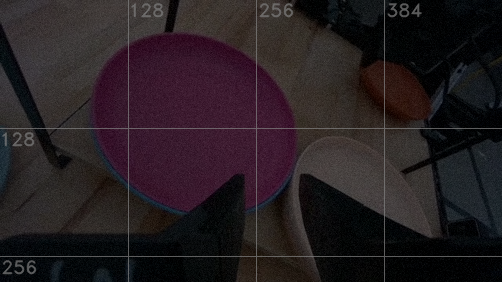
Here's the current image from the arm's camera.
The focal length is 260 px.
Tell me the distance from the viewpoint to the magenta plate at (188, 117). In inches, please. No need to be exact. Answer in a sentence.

Its depth is about 10 in.

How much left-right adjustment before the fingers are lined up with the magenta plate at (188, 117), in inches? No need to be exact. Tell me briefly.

3 in to the left.

